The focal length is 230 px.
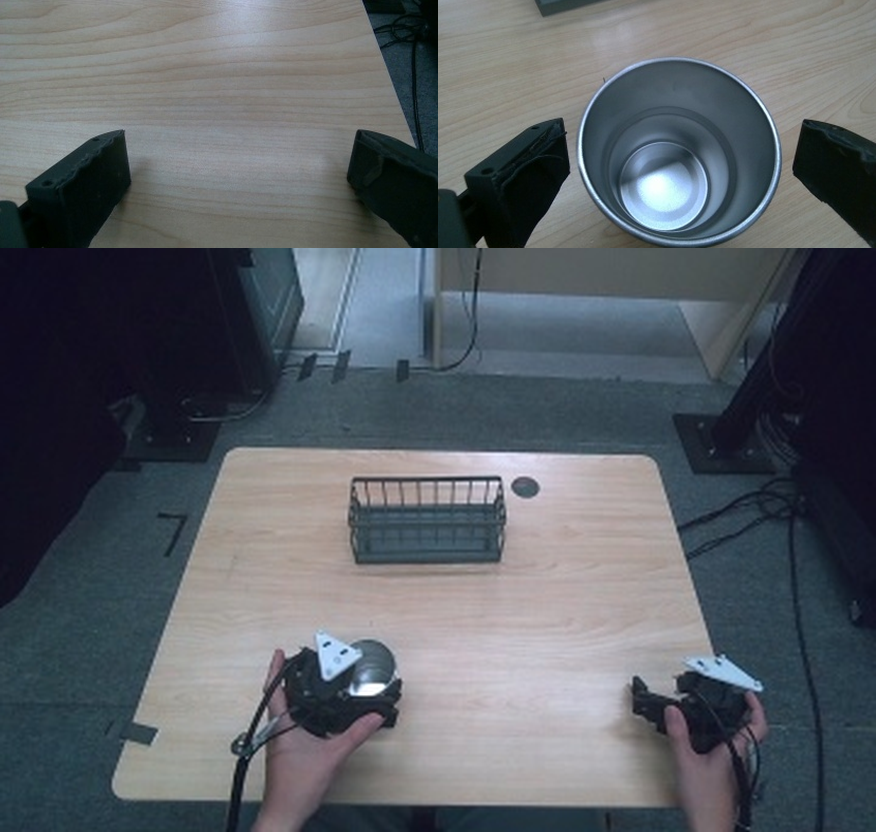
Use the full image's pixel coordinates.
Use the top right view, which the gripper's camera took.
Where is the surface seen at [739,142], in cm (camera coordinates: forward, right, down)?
(11.0, 3.9, 0.9)

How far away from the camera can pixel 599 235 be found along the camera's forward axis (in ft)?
0.48

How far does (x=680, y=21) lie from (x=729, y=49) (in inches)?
2.37

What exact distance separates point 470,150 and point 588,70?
0.359 ft

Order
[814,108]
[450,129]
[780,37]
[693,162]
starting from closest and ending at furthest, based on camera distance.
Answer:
[693,162], [450,129], [814,108], [780,37]

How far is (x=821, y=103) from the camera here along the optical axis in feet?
0.66

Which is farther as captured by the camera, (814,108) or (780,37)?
(780,37)

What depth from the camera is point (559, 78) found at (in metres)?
0.20

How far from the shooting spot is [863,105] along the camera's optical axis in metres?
0.20

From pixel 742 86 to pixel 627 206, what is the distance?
0.09m

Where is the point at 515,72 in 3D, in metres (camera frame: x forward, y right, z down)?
(0.203, -0.126, -0.046)

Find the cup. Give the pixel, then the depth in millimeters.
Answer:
[678,155], 149 millimeters

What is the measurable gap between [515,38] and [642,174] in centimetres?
18.7

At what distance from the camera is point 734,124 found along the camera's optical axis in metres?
0.12

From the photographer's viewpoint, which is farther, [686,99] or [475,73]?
[475,73]

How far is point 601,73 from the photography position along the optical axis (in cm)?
20.6

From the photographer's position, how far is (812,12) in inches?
10.10

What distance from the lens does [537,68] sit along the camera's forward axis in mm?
205
